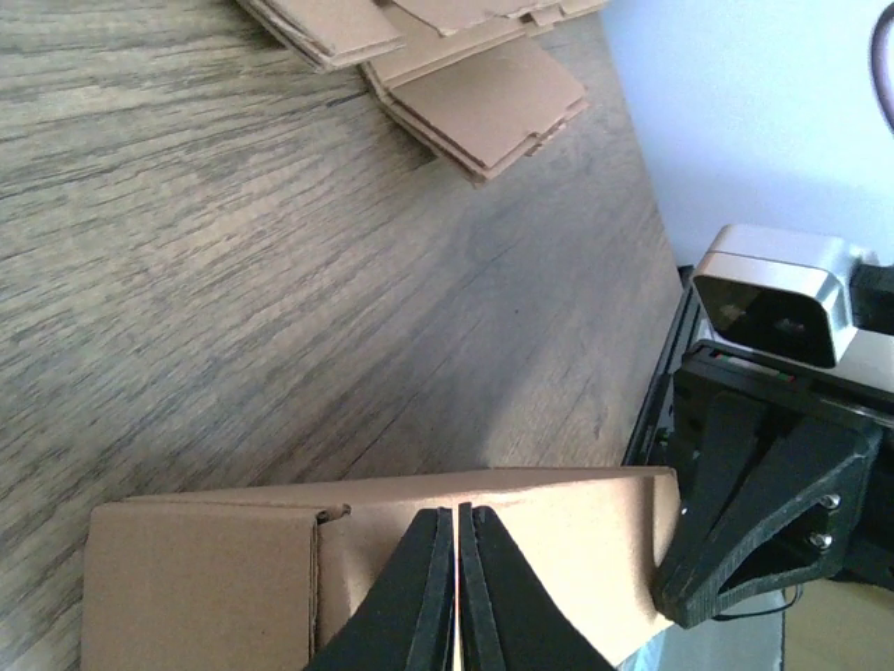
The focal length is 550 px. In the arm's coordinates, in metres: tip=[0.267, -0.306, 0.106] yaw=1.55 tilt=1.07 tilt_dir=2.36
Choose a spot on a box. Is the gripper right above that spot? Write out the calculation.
Box: pixel (240, 579)
Where the gripper would land: (179, 518)
Error right in the image ≈ -0.022 m (measured in the arm's xy plane; from this camera angle, the point appears right of the landing spot)
Error up in the image ≈ -0.006 m
Image right, in the arm's axes = (cos(yaw), sin(yaw)) = (cos(1.55), sin(1.55)) = (0.021, 1.000)
Image up, in the arm's axes = (-sin(yaw), cos(yaw)) = (-1.000, 0.021)
Move = error right × image right + error up × image up = -0.022 × (0.021, 1.000) + (-0.006) × (-1.000, 0.021) = (0.006, -0.022) m
Target = tip + move = (0.267, -0.306) + (0.006, -0.022) = (0.273, -0.328) m
Length of the move = √(0.006² + (-0.022)²) = 0.023 m
Lined up (within 0.02 m)? 0.023 ≥ 0.02, so no
